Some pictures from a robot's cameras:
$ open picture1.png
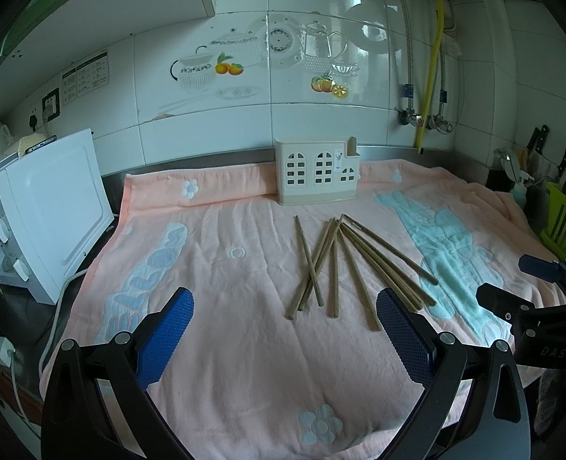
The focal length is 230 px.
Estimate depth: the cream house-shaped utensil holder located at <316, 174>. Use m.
roughly 0.480 m
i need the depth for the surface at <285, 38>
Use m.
roughly 0.391 m
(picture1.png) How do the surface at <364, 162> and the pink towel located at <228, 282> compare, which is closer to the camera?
the pink towel located at <228, 282>
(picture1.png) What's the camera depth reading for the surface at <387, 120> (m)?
roughly 0.542 m
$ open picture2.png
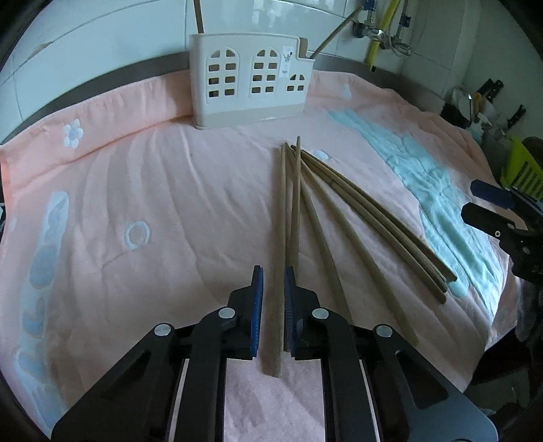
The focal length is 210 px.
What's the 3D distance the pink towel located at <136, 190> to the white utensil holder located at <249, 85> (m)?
roughly 0.204 m
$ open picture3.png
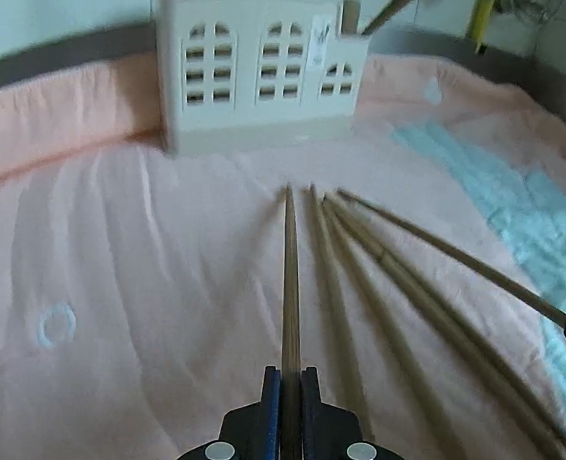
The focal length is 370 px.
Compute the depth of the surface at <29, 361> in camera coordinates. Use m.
roughly 0.152 m
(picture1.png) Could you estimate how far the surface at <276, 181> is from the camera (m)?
roughly 0.527 m
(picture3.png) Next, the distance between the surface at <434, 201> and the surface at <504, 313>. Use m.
roughly 0.121 m
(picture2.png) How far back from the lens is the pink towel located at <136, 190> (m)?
roughly 0.182 m
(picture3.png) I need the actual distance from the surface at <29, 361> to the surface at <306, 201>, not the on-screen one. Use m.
roughly 0.212 m
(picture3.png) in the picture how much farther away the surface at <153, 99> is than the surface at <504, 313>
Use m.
roughly 0.120 m
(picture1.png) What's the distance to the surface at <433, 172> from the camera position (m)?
roughly 0.578 m
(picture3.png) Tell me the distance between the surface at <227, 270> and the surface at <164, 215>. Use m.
roughly 0.071 m
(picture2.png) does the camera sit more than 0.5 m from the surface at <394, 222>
no
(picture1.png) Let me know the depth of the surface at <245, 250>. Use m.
roughly 0.371 m
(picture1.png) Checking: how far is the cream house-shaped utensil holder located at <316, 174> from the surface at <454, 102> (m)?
roughly 0.606 m
